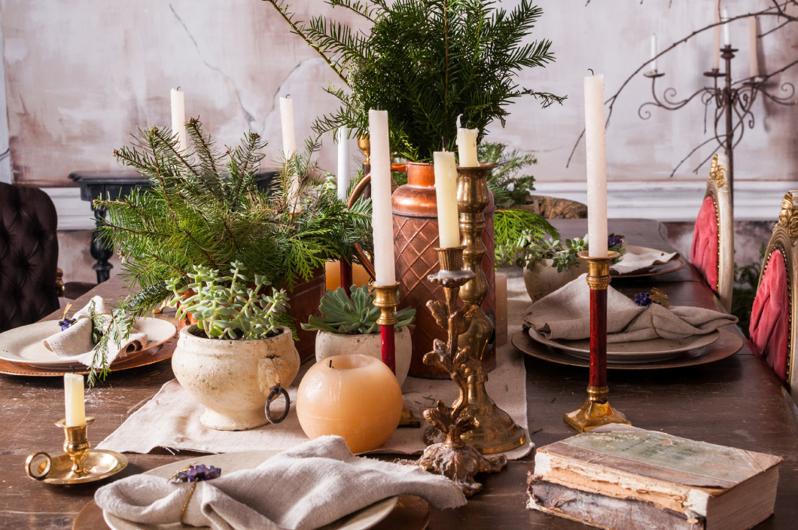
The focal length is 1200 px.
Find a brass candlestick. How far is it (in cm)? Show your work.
Pixel: (481, 325)
Edges: (467, 169), (491, 452)
Size in pixels = sqrt((491 - 467)^2 + (452 - 169)^2) = 284 px
Actual size: about 34.1 cm
Distance = focal length * actual size / size in pixels = 1200 * 34.1 / 284 = 144.1 cm
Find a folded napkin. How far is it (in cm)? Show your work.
Pixel: (619, 316)
Edges: (527, 309), (735, 321)
Size in pixels = sqrt((735 - 527)^2 + (321 - 309)^2) = 208 px
Actual size: about 30.8 cm
Distance = focal length * actual size / size in pixels = 1200 * 30.8 / 208 = 177.7 cm
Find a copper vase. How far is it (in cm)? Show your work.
Pixel: (427, 263)
Edges: (414, 162), (446, 378)
Size in pixels = sqrt((446 - 414)^2 + (378 - 162)^2) = 218 px
Actual size: about 30.6 cm
Distance = focal length * actual size / size in pixels = 1200 * 30.6 / 218 = 168.4 cm
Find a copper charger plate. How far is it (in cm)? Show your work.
Pixel: (680, 360)
Edges: (513, 343), (737, 351)
Size in pixels = sqrt((737 - 513)^2 + (351 - 343)^2) = 224 px
Actual size: about 32.7 cm
Distance = focal length * actual size / size in pixels = 1200 * 32.7 / 224 = 175.2 cm
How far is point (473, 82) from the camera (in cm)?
163.5
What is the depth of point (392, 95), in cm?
165.1
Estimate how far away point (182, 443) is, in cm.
149.5
